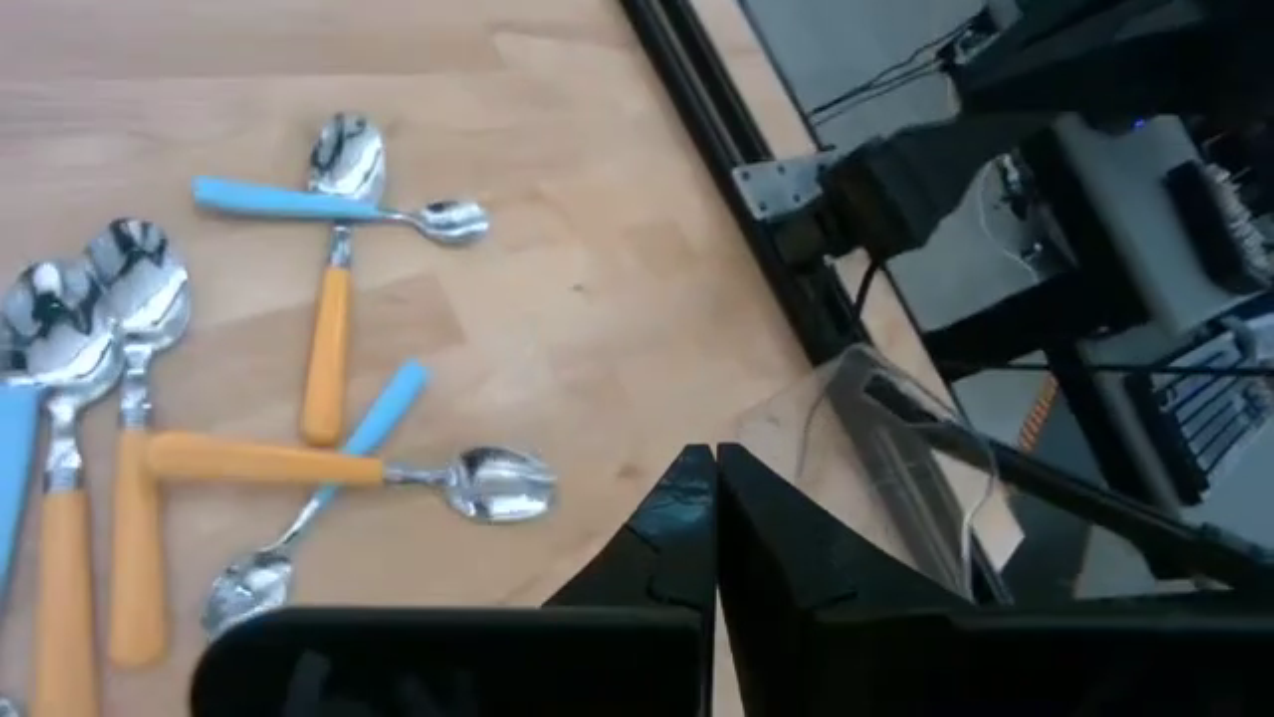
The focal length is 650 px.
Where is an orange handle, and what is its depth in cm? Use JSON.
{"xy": [325, 379], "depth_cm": 32.8}
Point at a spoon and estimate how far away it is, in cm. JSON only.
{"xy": [140, 269], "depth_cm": 28.5}
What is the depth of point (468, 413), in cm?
37.1
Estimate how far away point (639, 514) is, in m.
0.077
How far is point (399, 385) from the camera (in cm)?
34.9
